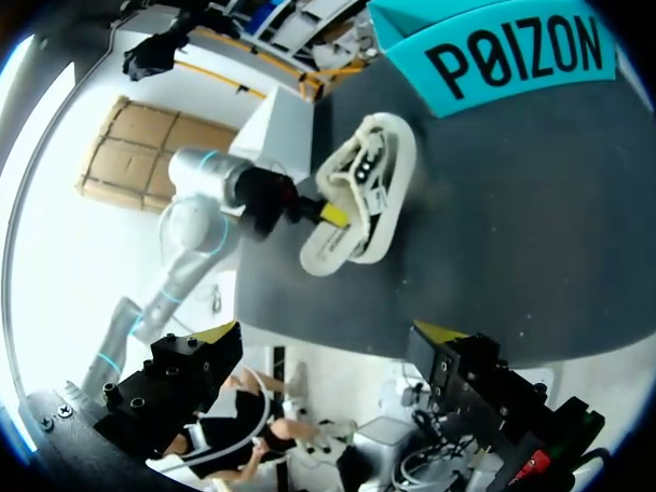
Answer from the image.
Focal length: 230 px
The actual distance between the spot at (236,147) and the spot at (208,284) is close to 1020 millimeters.
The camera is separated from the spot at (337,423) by 1159 millimeters.
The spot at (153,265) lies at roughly 1179 millimeters from the camera.
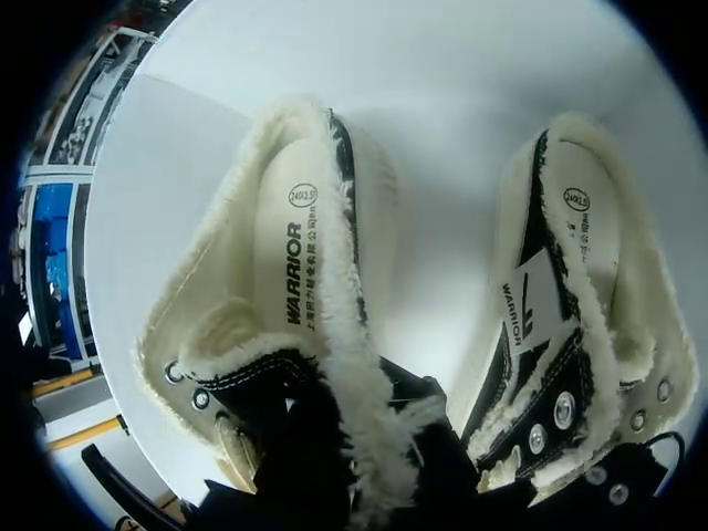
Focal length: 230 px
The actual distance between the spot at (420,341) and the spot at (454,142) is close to 127 millimeters.
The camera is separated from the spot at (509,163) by 109 millimeters.
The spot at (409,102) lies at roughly 125 millimeters from the camera.
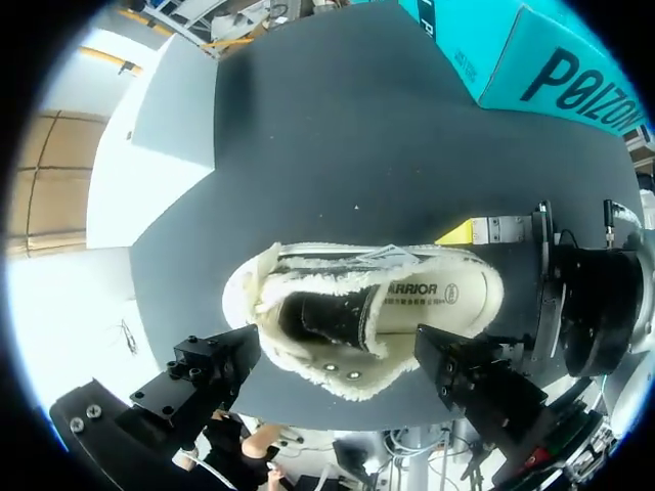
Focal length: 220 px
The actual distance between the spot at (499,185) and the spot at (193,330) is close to 462 millimeters.
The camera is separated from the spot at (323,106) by 211 millimeters.
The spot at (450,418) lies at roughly 184 millimeters from the camera.
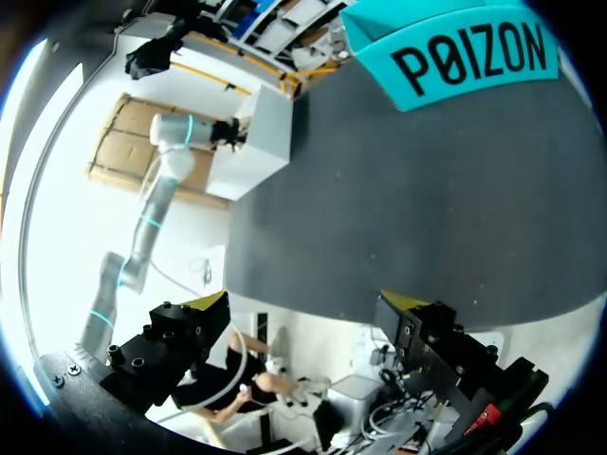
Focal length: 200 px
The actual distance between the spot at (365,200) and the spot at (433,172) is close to 130 millimeters.
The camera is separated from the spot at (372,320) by 279 millimeters.
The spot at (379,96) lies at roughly 349 millimeters from the camera.
